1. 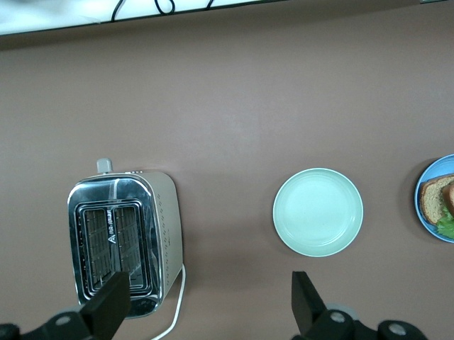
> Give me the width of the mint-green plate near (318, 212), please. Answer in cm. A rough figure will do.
20
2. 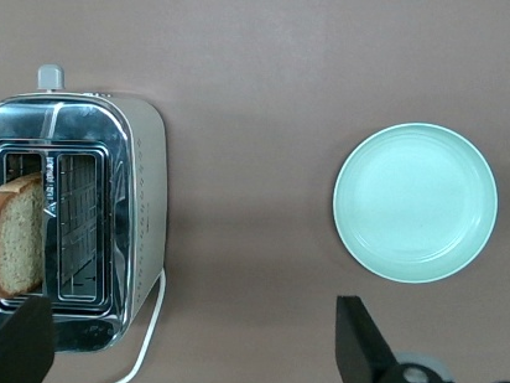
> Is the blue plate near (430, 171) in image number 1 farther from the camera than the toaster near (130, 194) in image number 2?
yes
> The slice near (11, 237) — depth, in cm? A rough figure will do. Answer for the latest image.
43
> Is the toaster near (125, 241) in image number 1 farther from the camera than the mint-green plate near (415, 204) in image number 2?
no
